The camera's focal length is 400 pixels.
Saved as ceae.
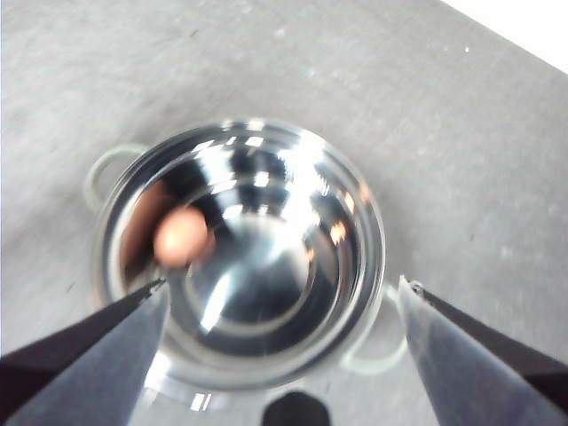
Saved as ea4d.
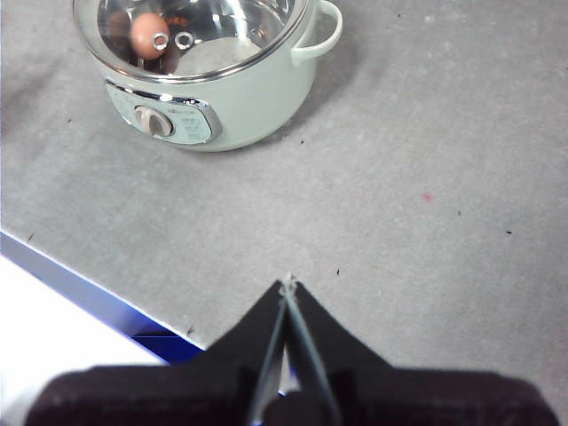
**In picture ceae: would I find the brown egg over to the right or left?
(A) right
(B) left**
(B)

